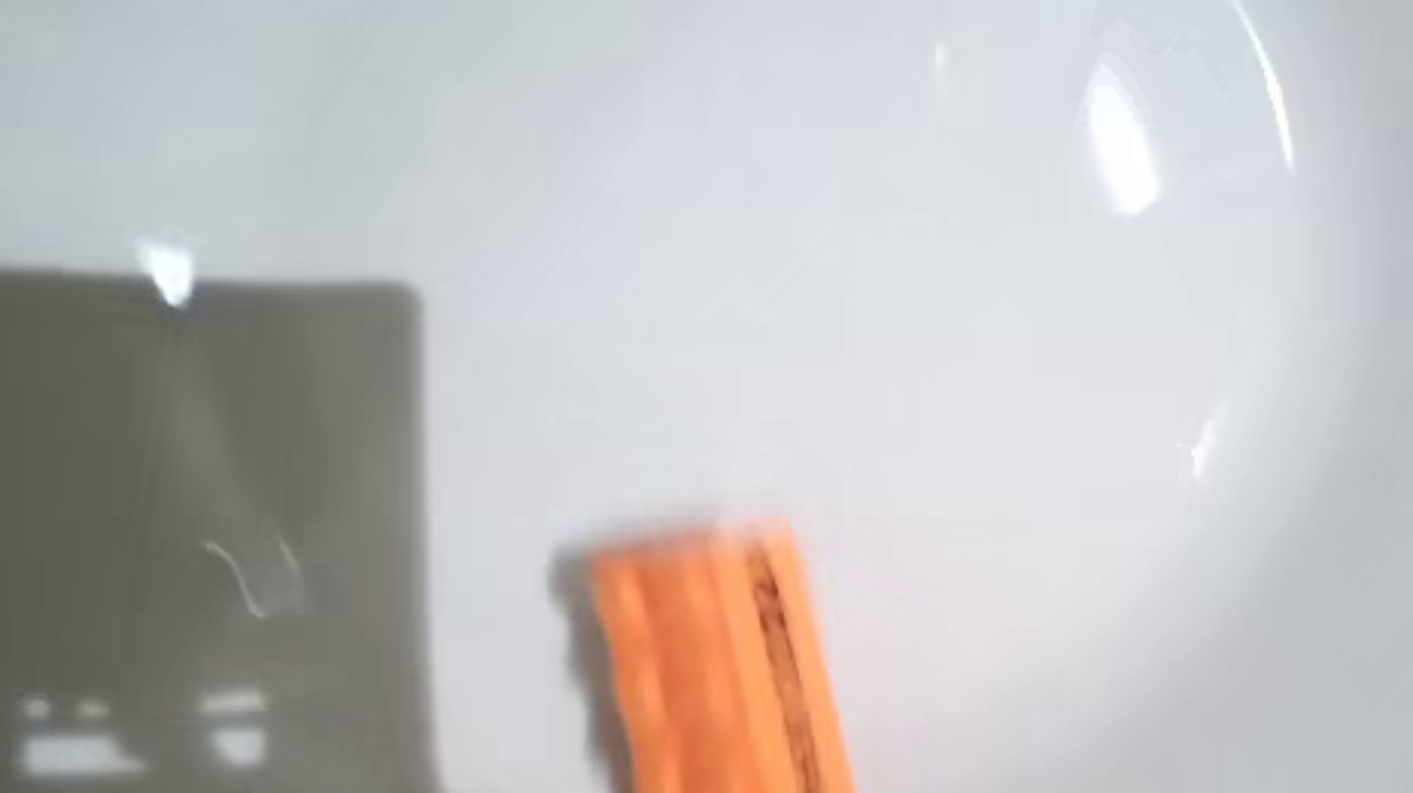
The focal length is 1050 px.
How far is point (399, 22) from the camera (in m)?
0.129
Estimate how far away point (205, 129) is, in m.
0.122
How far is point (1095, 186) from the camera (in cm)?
12.5
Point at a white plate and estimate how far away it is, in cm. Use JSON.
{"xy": [1235, 344], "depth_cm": 12.0}
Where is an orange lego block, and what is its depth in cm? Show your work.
Location: (724, 715)
Edge pixels: (628, 755), (836, 712)
Span in the image = √((836 - 628)² + (755 - 712)²) = 212 px
Physical span ≈ 2.2 cm
Depth = focal length · physical span / span in the image = 1050 · 2.2 / 212 = 10.9 cm
